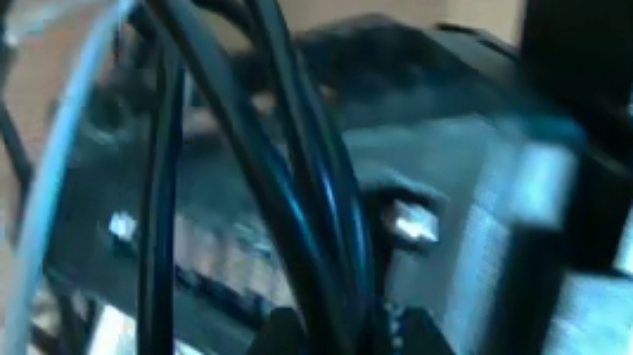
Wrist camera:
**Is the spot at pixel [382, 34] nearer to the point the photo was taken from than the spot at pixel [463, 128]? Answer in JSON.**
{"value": false}

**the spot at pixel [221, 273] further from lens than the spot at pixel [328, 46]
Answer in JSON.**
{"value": false}

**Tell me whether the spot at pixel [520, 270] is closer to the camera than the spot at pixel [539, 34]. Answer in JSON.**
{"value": true}

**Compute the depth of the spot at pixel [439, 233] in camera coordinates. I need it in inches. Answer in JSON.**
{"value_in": 4.7}

